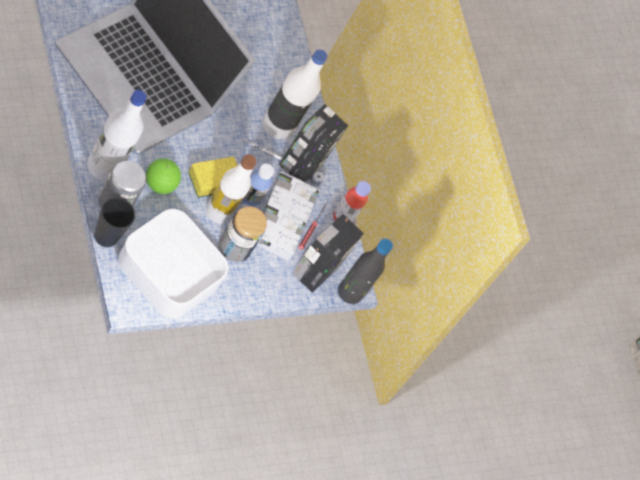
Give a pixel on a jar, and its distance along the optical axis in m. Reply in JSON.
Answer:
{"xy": [243, 234], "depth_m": 4.905}

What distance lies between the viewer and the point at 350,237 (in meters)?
4.92

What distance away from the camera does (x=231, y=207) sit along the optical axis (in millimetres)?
4980

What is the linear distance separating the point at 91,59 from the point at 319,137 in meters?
0.54

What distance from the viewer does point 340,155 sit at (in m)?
5.77

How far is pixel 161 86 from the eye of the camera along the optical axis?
16.849ft

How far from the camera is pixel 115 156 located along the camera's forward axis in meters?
4.90

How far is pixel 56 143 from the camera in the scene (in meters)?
5.71

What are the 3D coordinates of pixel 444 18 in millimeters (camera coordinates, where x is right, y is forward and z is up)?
(276, 5173, 490)

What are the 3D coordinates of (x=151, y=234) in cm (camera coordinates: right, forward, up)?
(-35.8, 497.2, 1.2)

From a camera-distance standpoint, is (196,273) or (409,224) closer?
(196,273)

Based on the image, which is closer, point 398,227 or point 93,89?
point 93,89

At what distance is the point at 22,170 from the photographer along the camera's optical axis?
18.541ft

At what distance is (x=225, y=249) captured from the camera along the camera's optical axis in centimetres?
498.1

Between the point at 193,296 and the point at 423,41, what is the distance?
83.2 cm

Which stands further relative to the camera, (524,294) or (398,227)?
(524,294)

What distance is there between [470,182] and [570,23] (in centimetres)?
140.8

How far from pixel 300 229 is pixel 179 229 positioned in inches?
10.44
